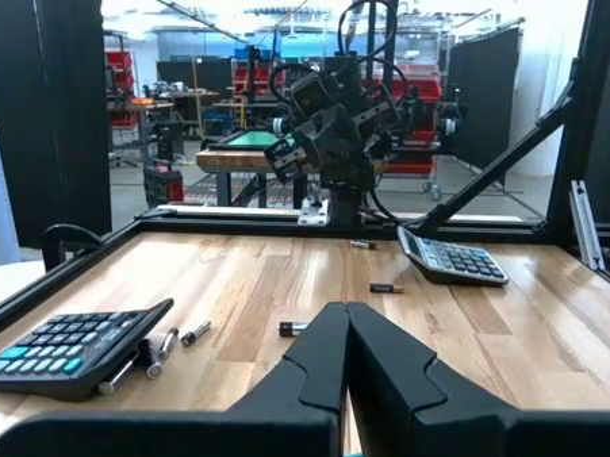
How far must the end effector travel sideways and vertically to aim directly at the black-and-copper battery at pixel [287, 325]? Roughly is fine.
left 0.04 m; down 0.18 m
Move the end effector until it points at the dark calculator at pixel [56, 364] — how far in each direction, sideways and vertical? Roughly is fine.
left 0.22 m; down 0.16 m
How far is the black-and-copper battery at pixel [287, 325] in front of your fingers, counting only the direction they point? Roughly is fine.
0.31 m
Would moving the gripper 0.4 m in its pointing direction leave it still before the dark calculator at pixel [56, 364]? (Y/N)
N
